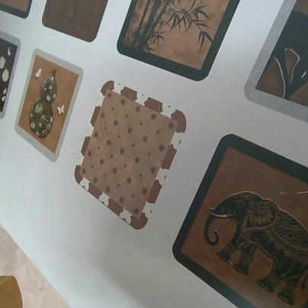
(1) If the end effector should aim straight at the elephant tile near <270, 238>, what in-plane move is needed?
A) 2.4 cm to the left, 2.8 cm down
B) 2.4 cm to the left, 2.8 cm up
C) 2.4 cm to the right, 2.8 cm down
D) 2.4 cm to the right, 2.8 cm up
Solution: D
